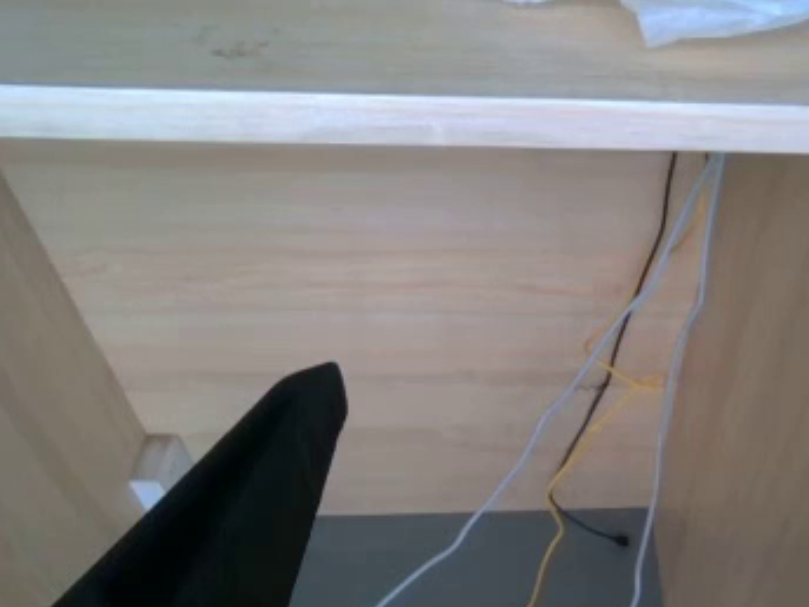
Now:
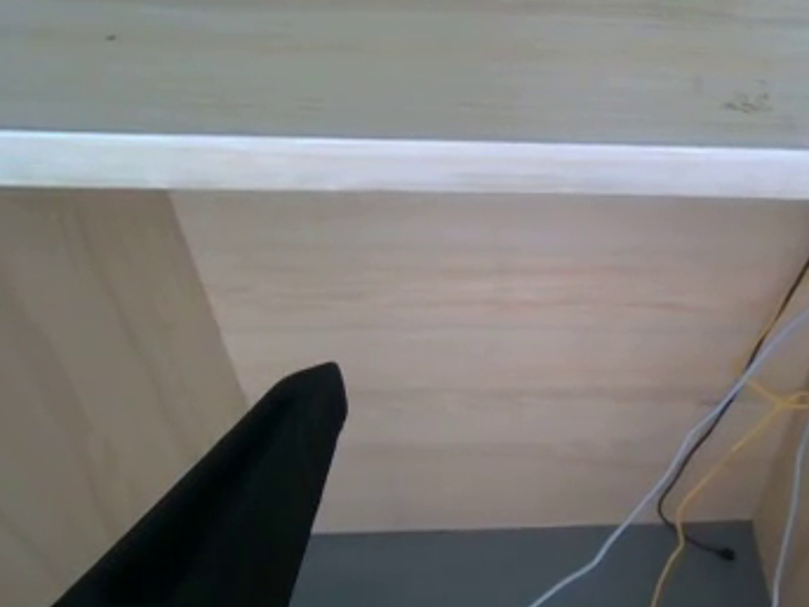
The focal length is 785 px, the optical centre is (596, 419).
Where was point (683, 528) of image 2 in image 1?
[579, 514]
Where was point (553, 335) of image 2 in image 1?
[415, 317]
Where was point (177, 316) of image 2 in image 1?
[15, 294]
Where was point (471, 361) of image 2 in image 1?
[336, 343]
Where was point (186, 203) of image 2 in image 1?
[25, 183]
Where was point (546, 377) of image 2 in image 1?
[415, 360]
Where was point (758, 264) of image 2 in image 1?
[608, 245]
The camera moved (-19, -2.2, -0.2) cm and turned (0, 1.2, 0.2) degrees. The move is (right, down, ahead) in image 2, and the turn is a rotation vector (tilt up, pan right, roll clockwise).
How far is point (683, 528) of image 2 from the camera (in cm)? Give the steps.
Match in image 1: (579, 514)
Lens distortion: small
Without the rotation = (579, 514) rotated by (0, -1.2, -0.2) degrees = (563, 514)
Parallax in x = 563 - 683 = -120 px
Pixels from centre = 563 - 596 = -33 px
Depth = (focal length × move right - pixels from centre × move ahead) / parallax = (785 × (-19) - (-33) × (-0.2)) / (-120) = (-14915 - 6.6) / (-120) = -14921.6 / (-120) = 124.3 cm
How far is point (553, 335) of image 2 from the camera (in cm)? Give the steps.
Match in image 1: (415, 317)
Lens distortion: small
Without the rotation = (415, 317) rotated by (0, -1.2, -0.2) degrees = (397, 317)
Parallax in x = 397 - 553 = -156 px
Pixels from centre = 397 - 596 = -199 px
Depth = (focal length × move right - pixels from centre × move ahead) / parallax = (785 × (-19) - (-199) × (-0.2)) / (-156) = (-14915 - 39.8) / (-156) = -14954.8 / (-156) = 95.9 cm
